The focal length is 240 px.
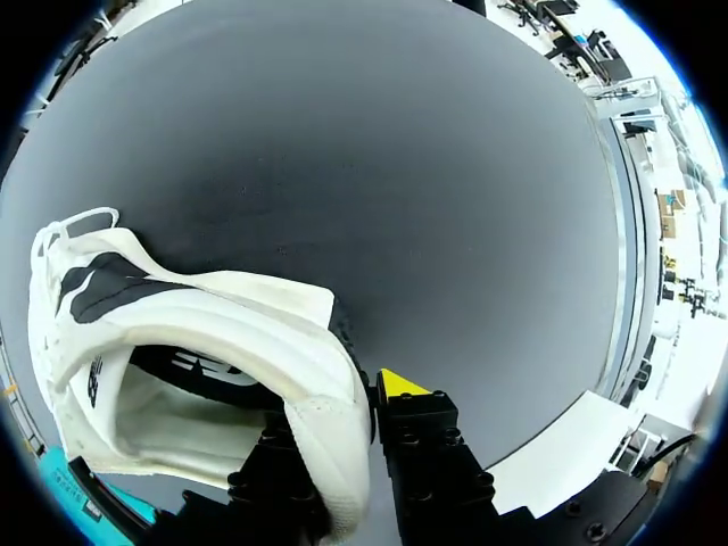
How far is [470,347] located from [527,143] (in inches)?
8.68

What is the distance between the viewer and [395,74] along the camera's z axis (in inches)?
5.67

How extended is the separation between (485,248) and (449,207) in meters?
0.045

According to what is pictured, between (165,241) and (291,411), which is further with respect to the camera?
(165,241)

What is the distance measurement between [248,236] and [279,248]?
0.84 inches

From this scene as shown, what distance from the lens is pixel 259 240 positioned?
0.445ft

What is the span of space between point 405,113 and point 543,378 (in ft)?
1.059

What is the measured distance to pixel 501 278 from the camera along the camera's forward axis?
0.181 m

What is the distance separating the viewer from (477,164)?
0.167m

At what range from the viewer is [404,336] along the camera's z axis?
6.42 inches

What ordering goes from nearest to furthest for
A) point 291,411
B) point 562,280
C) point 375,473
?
point 291,411 → point 375,473 → point 562,280

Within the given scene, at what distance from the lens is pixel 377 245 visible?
0.153 m

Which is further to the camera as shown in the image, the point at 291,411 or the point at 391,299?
the point at 391,299

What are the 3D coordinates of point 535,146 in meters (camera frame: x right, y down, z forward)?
(0.194, -0.149, 0.186)

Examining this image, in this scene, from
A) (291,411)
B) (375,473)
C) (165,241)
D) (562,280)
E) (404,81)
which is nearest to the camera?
(291,411)

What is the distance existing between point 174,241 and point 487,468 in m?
0.415

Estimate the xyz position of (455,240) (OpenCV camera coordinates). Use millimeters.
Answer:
(69, -28, 167)

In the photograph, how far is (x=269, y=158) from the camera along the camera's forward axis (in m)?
0.132

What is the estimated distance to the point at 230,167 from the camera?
12.7 centimetres

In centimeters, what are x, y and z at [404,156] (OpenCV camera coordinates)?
(3.0, -8.6, 15.2)

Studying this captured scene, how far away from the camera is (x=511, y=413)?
8.18 inches

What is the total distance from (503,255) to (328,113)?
17.8cm

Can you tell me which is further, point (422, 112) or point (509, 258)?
point (509, 258)
